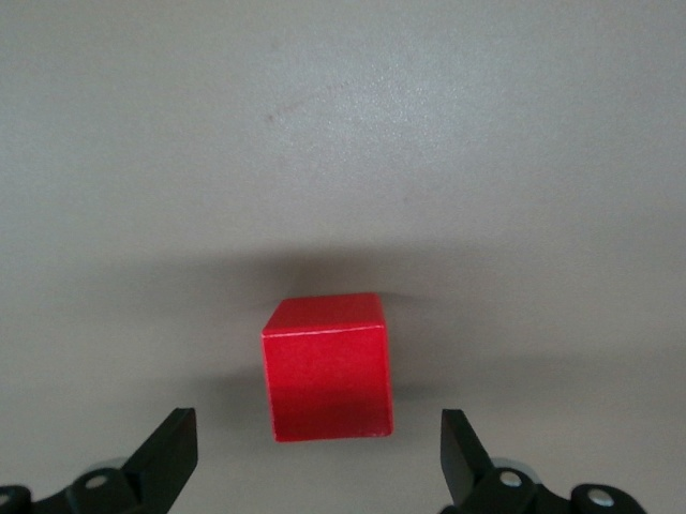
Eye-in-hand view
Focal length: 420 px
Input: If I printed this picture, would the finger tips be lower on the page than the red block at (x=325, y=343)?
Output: Yes.
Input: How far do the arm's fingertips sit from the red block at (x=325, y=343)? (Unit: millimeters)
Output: The gap is 32 mm.
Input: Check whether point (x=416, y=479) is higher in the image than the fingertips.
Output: No.
